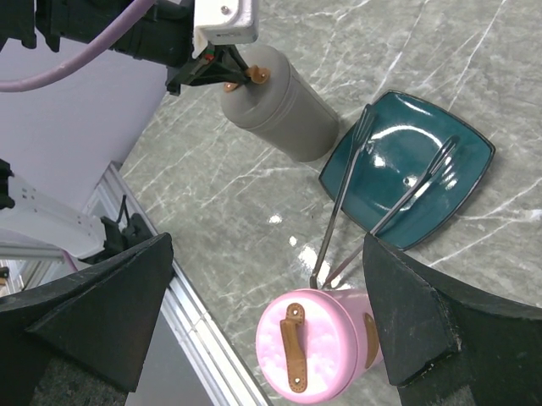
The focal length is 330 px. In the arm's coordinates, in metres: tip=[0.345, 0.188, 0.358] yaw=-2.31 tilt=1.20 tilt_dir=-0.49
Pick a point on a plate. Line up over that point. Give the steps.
Plate: pixel (423, 161)
Spot straight below the gripper: (416, 272)
Gap right in the picture ≈ 0.027 m
Gap up in the picture ≈ 0.142 m
Picture right, in the arm's axes = (cos(yaw), sin(yaw)) = (cos(-2.31), sin(-2.31)) = (-0.674, -0.739)
Picture up, in the arm's axes = (-sin(yaw), cos(yaw)) = (0.739, -0.674)
Move = gap right · picture right + gap up · picture up = 0.027 · (-0.674, -0.739) + 0.142 · (0.739, -0.674) = (0.087, -0.116) m
Target = tip + move = (0.345, 0.188) + (0.087, -0.116) = (0.432, 0.072) m
Length of the move = √(0.087² + (-0.116)²) = 0.145 m
Lined up already (within 0.02 m)? 0.145 ≥ 0.02, so no
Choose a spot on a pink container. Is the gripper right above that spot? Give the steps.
Pink container: pixel (326, 351)
Spot straight below the gripper: (416, 272)
Gap right in the picture ≈ -0.056 m
Gap up in the picture ≈ -0.077 m
Picture right, in the arm's axes = (cos(yaw), sin(yaw)) = (cos(-2.31), sin(-2.31)) = (-0.674, -0.739)
Picture up, in the arm's axes = (-sin(yaw), cos(yaw)) = (0.739, -0.674)
Move = gap right · picture right + gap up · picture up = -0.056 · (-0.674, -0.739) + (-0.077) · (0.739, -0.674) = (-0.019, 0.093) m
Target = tip + move = (0.345, 0.188) + (-0.019, 0.093) = (0.326, 0.281) m
Length of the move = √((-0.019)² + 0.093²) = 0.095 m
Lined up (within 0.02 m)? 0.095 ≥ 0.02, so no
